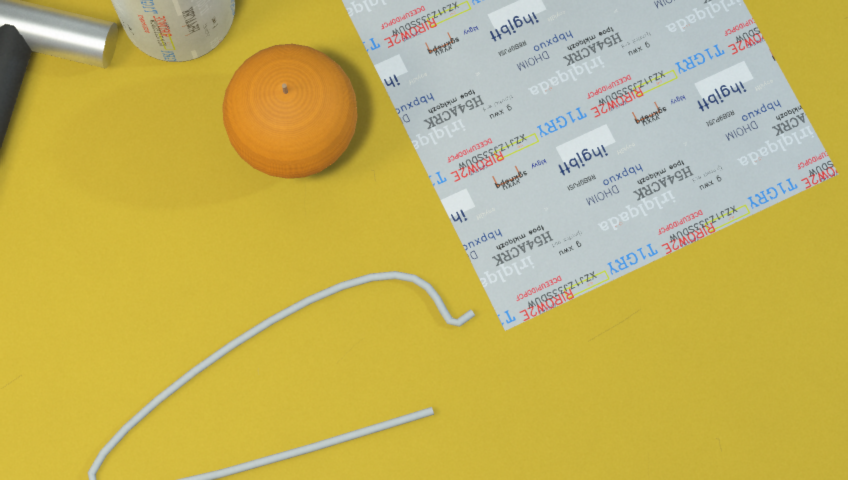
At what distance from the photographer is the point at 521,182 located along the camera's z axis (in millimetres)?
1015

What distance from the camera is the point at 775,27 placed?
3.404 feet

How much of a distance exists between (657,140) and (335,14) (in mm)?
199

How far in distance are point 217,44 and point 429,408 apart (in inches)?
9.53

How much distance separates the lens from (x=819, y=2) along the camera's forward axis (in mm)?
1041

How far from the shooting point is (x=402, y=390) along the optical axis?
3.238 feet

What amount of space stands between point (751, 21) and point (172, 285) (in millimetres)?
365

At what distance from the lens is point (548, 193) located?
101.3 centimetres

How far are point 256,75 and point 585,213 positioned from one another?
0.659ft

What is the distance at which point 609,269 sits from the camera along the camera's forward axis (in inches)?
39.49

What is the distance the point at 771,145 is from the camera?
1020 millimetres

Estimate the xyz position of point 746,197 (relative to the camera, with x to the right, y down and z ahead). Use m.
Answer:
(0.182, -0.024, 1.013)

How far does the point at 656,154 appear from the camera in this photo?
3.343ft

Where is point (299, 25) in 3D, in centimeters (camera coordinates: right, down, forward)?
(-7.2, -12.4, 103.7)

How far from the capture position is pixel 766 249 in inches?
39.61

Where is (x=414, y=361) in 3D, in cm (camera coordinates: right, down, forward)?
(-0.5, 6.7, 99.1)

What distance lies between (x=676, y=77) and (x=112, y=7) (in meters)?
0.328

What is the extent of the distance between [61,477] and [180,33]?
251 millimetres
